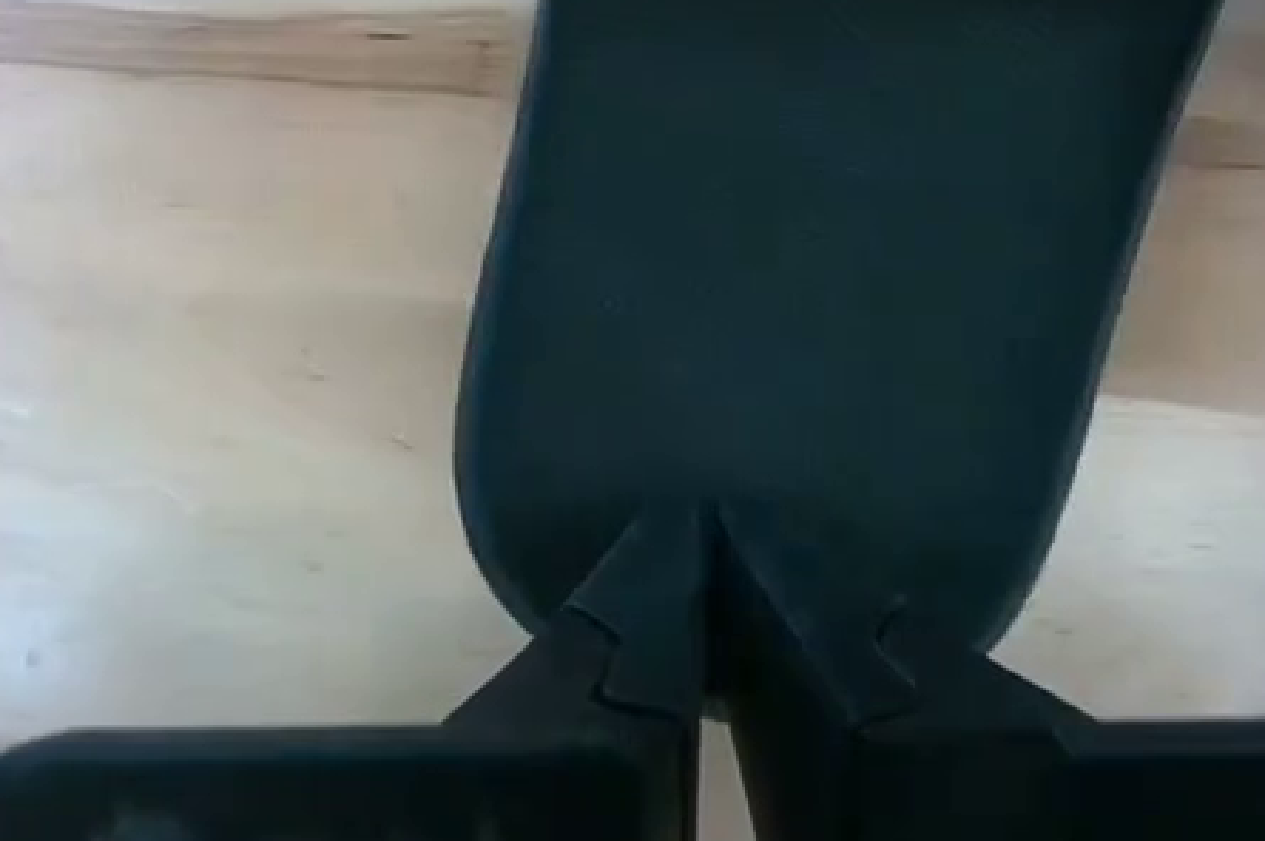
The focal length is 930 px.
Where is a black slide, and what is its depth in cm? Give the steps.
Pixel: (865, 46)
Opposite edges: (514, 165), (1121, 288)
Span in the image = √((1121 - 514)² + (288 - 165)²) = 619 px
Real span ≈ 8.3 cm
Distance = focal length · real span / span in the image = 930 · 8.3 / 619 = 12.5 cm
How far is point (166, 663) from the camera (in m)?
0.13
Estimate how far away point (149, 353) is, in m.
0.14
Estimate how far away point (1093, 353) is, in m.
0.12
